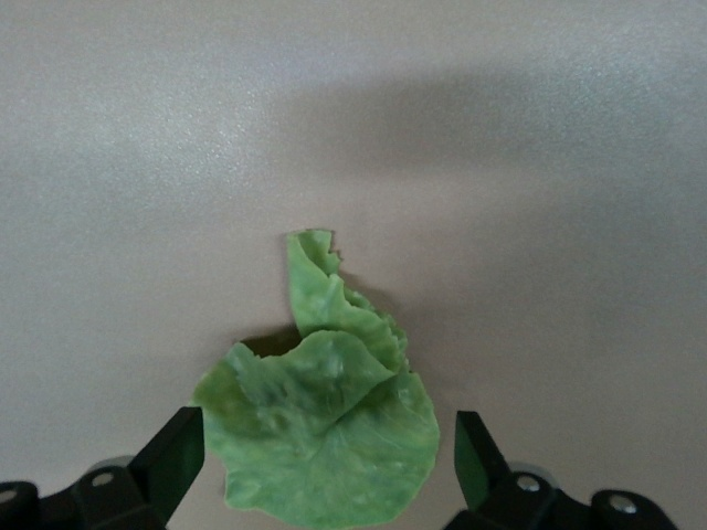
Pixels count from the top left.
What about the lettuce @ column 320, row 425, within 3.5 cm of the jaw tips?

Yes

